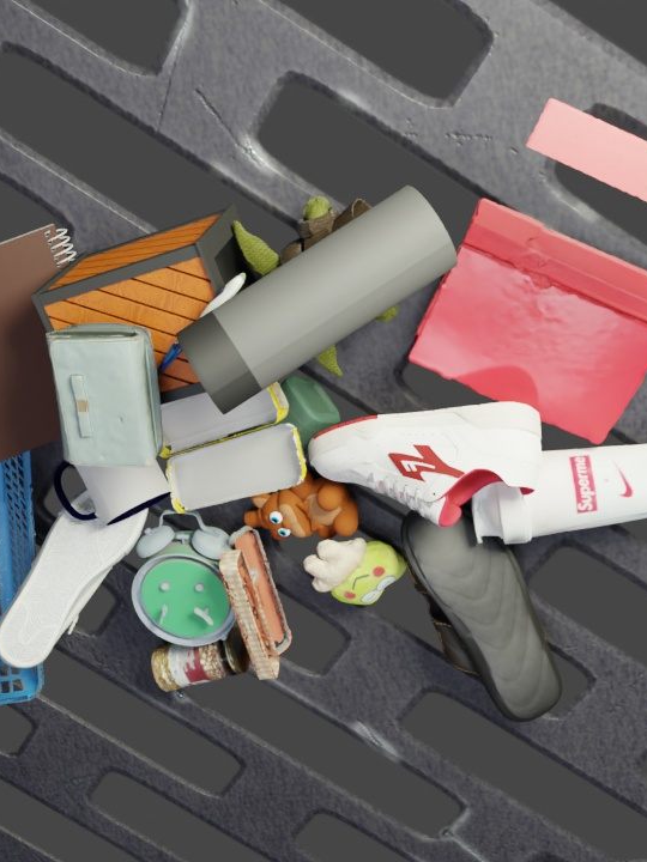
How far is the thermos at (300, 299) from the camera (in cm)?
95.1
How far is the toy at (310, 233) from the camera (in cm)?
105.2
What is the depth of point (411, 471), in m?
1.025
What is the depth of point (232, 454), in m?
1.113
